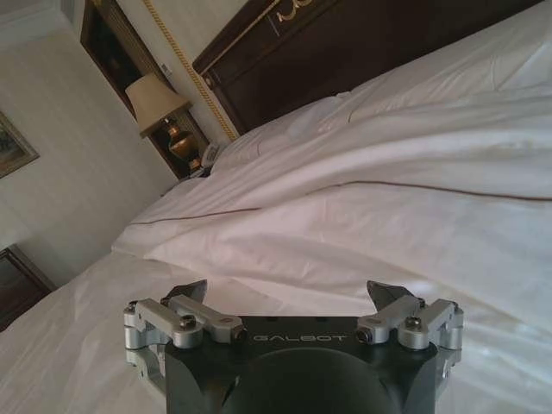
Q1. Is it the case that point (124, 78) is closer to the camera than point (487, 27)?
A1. No

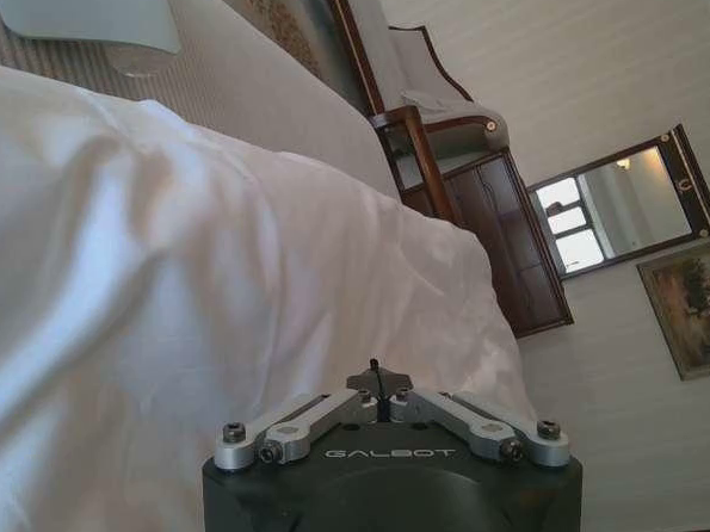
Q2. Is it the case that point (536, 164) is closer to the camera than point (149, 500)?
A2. No

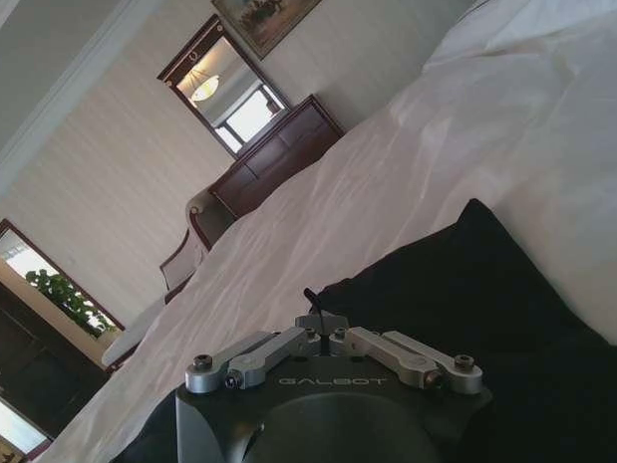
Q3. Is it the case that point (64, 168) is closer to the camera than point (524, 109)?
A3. No

